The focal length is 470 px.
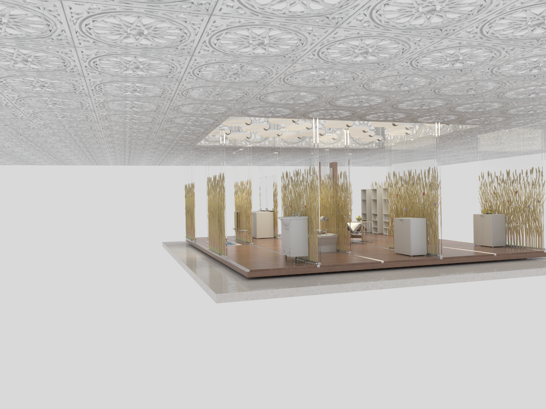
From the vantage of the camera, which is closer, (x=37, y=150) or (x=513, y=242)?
(x=513, y=242)

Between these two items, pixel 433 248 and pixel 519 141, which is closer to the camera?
pixel 433 248

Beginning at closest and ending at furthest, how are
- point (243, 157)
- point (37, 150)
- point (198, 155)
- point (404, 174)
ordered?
point (404, 174) < point (243, 157) < point (37, 150) < point (198, 155)

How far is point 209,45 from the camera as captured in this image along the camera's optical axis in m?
5.04

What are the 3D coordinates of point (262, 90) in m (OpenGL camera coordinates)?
(-0.16, 1.72, -7.14)

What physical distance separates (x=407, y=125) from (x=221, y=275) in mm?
6832

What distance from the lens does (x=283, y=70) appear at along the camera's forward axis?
239 inches

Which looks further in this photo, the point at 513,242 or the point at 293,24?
the point at 513,242

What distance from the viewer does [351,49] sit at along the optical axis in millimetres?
5284

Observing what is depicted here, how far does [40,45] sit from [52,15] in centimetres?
88

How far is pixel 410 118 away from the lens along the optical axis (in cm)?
986

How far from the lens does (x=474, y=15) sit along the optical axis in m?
4.37

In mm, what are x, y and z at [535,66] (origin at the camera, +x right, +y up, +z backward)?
(3383, 1786, -6103)

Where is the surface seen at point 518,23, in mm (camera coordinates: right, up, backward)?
(2379, 1758, -4591)

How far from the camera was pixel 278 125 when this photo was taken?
14639 millimetres

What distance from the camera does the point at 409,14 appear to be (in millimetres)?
4311

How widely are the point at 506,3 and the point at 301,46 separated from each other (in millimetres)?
2007

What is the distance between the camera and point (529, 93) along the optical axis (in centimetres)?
775

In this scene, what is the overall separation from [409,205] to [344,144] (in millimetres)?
1861

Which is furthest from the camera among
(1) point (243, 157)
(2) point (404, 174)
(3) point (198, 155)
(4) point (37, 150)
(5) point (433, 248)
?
(3) point (198, 155)

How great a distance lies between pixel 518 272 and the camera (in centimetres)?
822

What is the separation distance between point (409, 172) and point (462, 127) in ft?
10.5

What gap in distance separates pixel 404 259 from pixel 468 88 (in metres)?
3.21
